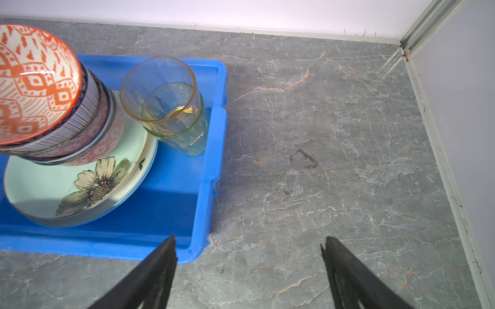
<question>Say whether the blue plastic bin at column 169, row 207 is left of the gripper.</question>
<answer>Yep</answer>
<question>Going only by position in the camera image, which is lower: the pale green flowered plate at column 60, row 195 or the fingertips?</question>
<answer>The fingertips</answer>
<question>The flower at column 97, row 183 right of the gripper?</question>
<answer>Nope</answer>
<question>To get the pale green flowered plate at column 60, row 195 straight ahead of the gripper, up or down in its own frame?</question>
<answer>Down</answer>
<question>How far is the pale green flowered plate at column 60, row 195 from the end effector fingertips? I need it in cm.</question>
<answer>30.0cm</answer>
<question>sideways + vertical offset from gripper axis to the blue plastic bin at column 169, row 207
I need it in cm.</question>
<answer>12.3cm left / 11.0cm down</answer>
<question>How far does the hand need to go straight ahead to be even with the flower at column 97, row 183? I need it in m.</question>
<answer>0.141m</answer>
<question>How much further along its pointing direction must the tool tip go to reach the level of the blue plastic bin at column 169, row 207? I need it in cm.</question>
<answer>14.2cm</answer>
